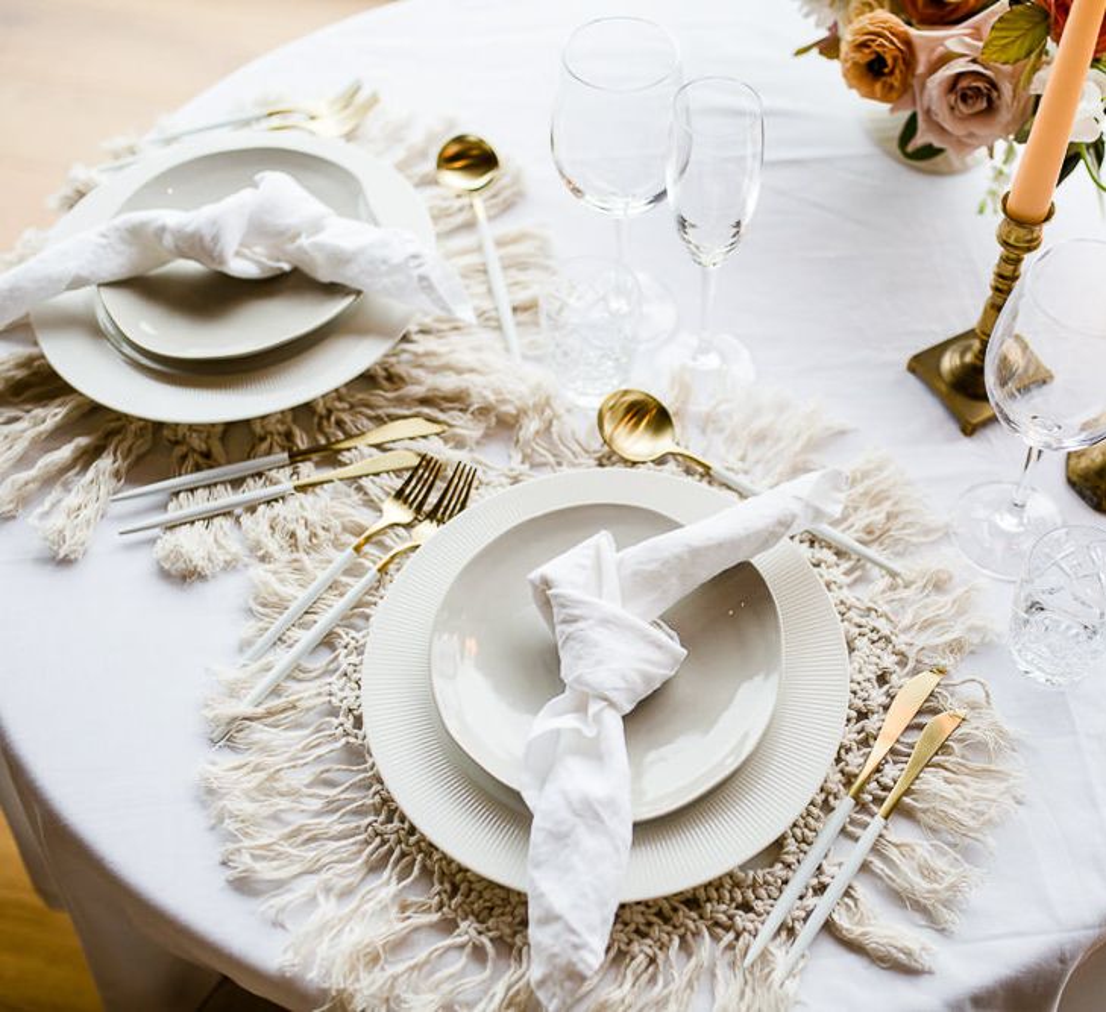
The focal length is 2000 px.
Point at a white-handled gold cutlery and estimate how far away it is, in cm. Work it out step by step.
Location: (287, 457)
Opposite edges: (111, 499), (445, 427)
Span in pixels = sqrt((445 - 111)**2 + (499 - 427)**2) = 342 px
Real span ~ 20.6 cm
Depth = focal length * real span / span in pixels = 2000 * 20.6 / 342 = 120.5 cm
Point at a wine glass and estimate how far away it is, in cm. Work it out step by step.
Location: (619, 132)
Opposite edges: (607, 17), (647, 342)
Span in pixels = sqrt((647 - 607)**2 + (342 - 17)**2) = 327 px
Real span ~ 19.7 cm
Depth = focal length * real span / span in pixels = 2000 * 19.7 / 327 = 120.5 cm
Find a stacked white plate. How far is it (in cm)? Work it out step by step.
Location: (677, 738)
Opposite edges: (367, 656), (841, 715)
Span in pixels = sqrt((841 - 367)**2 + (715 - 656)**2) = 478 px
Real span ~ 25.2 cm
Depth = focal length * real span / span in pixels = 2000 * 25.2 / 478 = 105.4 cm
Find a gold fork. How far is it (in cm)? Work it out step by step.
Location: (361, 586)
Opposite edges: (216, 741), (474, 468)
Span in pixels = sqrt((474 - 216)**2 + (741 - 468)**2) = 376 px
Real span ~ 21.9 cm
Depth = focal length * real span / span in pixels = 2000 * 21.9 / 376 = 116.5 cm
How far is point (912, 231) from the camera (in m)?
1.314
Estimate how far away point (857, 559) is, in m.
1.143
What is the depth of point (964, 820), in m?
1.033
